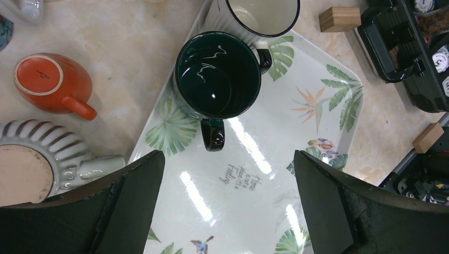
**Gripper's leading side when heading for the orange mug at (52, 79), camera view: left or right?**
Left

**Suppose the orange mug at (52, 79) leans over sideways onto the dark green ceramic mug at (218, 69). Which side of the orange mug at (52, 79) should be propped, left or right, camera's view?**
Right

